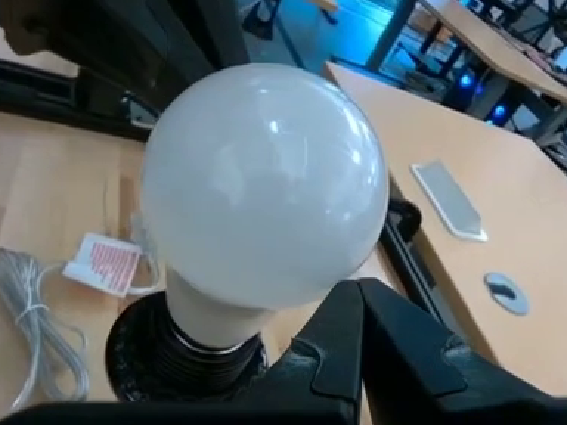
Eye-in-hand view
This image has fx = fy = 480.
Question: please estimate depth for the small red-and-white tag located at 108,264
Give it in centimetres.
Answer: Approximately 42.4 cm

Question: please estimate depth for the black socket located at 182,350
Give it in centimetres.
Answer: Approximately 14.5 cm

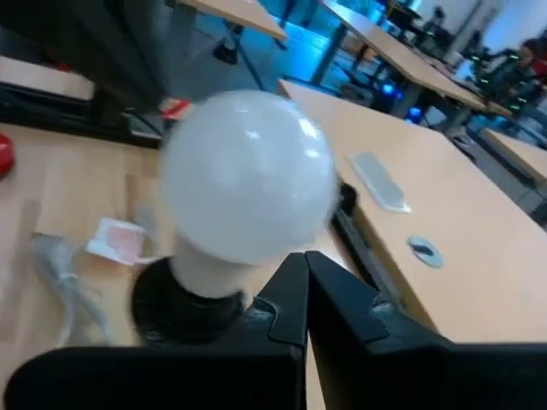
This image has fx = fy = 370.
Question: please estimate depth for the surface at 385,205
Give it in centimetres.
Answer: Approximately 75.7 cm

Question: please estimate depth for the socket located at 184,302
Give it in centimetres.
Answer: Approximately 14.9 cm

